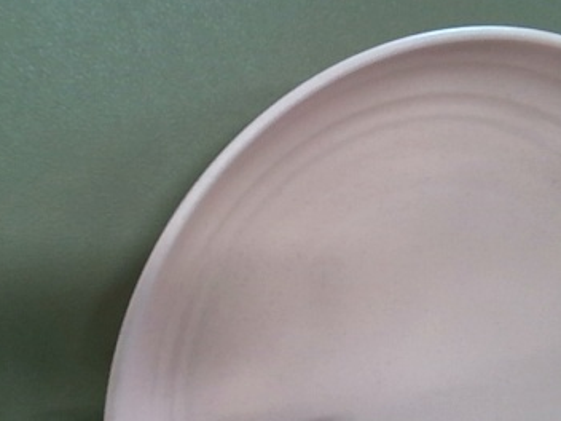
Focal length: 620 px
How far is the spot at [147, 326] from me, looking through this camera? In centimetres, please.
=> 14.0
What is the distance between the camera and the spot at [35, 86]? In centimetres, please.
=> 14.5
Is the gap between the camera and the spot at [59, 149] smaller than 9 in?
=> yep
